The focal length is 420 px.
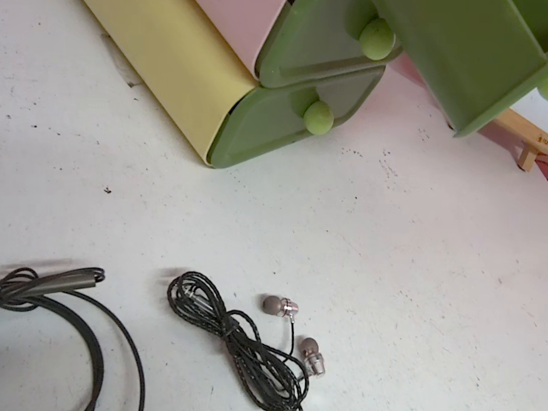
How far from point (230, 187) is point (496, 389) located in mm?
270

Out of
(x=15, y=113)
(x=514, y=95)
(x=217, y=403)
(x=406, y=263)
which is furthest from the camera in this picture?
(x=406, y=263)

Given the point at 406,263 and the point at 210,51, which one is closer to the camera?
the point at 210,51

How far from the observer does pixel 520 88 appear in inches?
6.44

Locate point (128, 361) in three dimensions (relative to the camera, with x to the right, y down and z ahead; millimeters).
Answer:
(-72, 74, 209)

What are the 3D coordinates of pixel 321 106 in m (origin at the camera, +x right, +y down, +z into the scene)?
(0.039, -0.070, 0.338)

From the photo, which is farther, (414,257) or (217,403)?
(414,257)

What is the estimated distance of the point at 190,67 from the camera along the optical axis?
0.902 ft

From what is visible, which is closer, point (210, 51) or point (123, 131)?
point (210, 51)

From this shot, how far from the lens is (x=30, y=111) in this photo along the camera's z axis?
270 mm

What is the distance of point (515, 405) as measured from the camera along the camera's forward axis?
324 millimetres

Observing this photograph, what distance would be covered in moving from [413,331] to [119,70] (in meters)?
0.286

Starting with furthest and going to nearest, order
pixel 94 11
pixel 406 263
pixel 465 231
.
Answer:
pixel 465 231
pixel 406 263
pixel 94 11

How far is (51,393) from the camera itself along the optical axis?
187mm

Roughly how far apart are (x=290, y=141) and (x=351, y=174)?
0.223ft

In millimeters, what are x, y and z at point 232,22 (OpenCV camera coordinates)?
(-21, -91, 244)

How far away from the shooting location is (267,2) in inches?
8.88

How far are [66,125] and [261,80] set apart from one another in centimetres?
12.3

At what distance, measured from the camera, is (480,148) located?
60.0cm

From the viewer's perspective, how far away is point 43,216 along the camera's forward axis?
0.771 ft

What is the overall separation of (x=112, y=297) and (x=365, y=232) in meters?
0.214

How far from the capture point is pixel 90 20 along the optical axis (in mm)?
342

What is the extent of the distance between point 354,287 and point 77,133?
0.689ft
